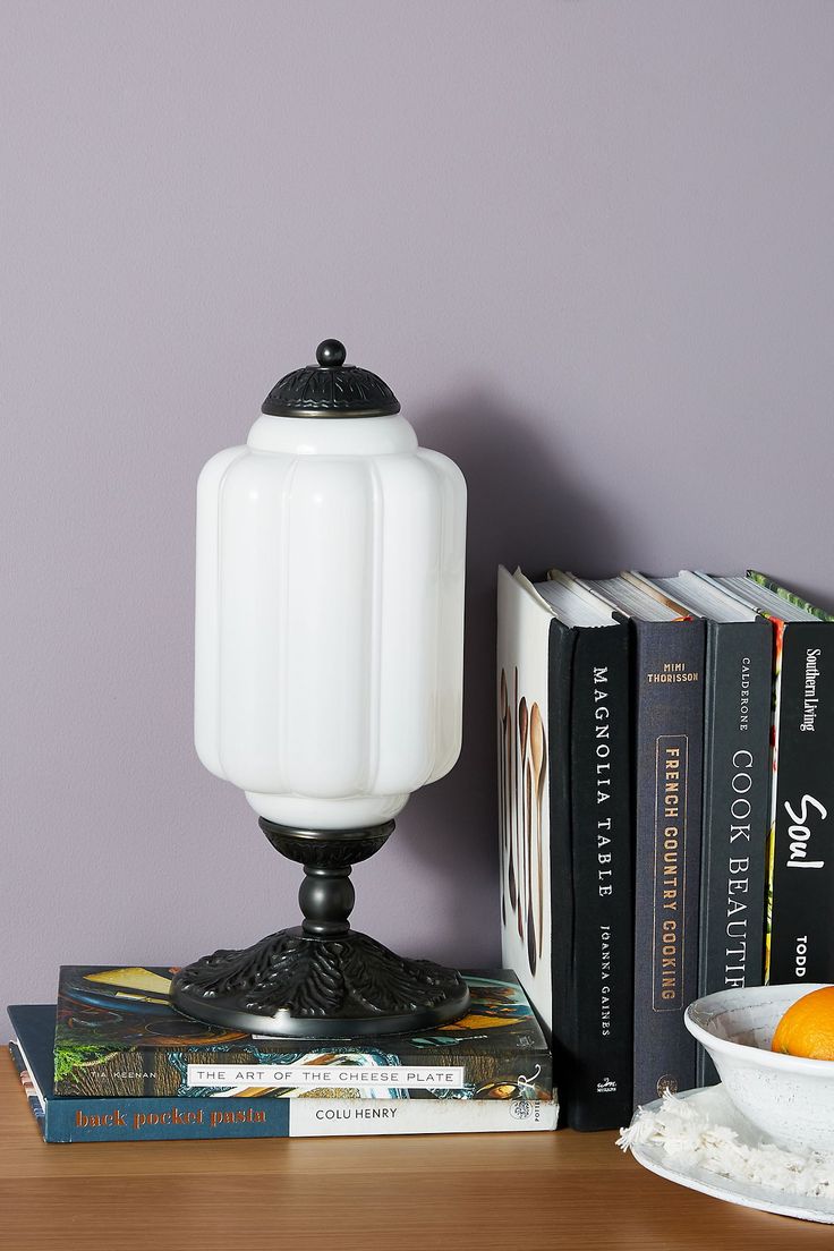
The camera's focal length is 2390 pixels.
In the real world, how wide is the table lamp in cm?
Something like 12.7 cm.
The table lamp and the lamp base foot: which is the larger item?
The table lamp comes out bigger.
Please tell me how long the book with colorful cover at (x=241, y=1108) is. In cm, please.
It's 25.9 cm long.
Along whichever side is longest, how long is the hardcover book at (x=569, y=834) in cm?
Estimated 27.8 cm.
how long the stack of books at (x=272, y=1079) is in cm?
That's around 26.3 cm.
